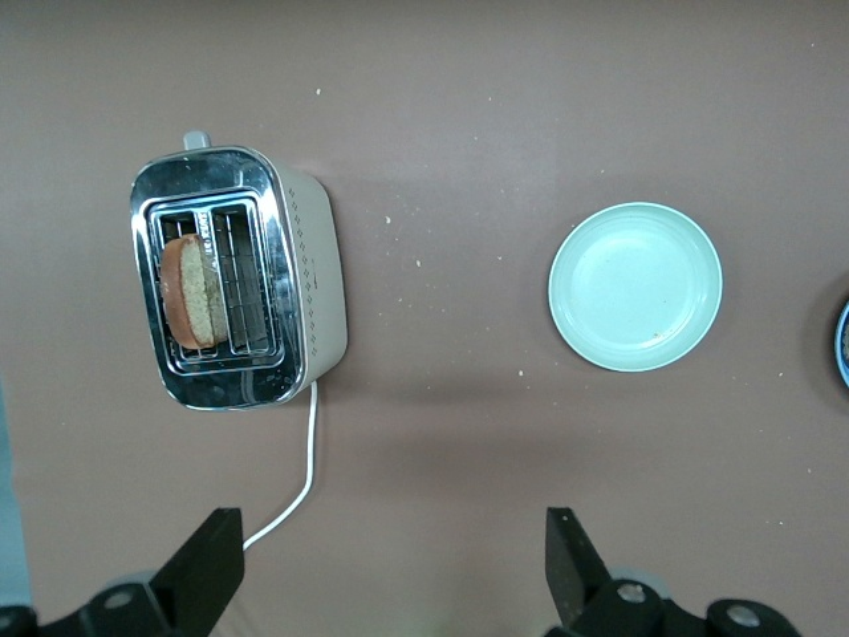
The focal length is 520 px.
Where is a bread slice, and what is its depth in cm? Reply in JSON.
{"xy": [195, 317], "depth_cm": 44.9}
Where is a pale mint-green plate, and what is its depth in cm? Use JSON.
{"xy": [634, 282], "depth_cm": 61.2}
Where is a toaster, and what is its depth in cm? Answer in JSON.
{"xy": [260, 218], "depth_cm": 46.8}
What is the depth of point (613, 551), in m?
0.668
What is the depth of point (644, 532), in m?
0.661
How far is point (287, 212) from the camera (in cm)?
47.6
